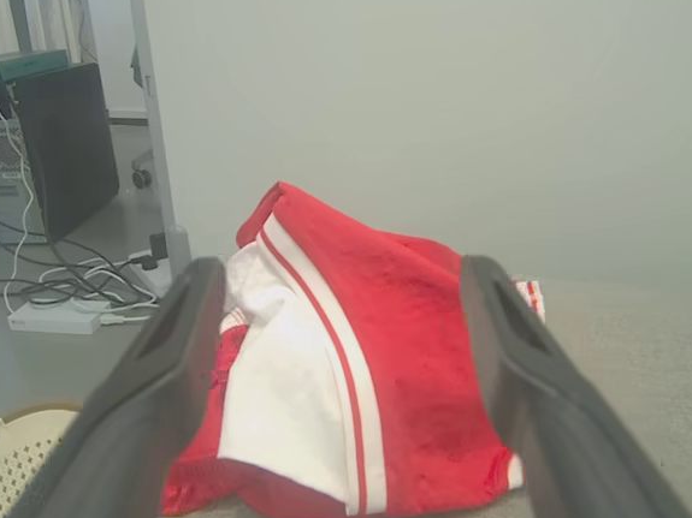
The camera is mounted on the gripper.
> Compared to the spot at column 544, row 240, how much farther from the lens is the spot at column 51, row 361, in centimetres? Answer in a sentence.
It's 37.9 centimetres deeper.
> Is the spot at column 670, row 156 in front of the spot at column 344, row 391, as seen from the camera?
No
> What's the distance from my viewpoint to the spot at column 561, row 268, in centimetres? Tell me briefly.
Approximately 82.0 centimetres.
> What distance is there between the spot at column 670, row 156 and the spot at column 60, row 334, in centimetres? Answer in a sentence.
They're about 120.9 centimetres apart.
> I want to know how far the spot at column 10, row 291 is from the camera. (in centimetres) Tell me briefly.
Depth: 147.3 centimetres.
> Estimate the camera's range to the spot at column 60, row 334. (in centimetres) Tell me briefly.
Around 129.5 centimetres.
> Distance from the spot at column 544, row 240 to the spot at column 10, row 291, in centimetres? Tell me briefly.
roughly 129.2 centimetres
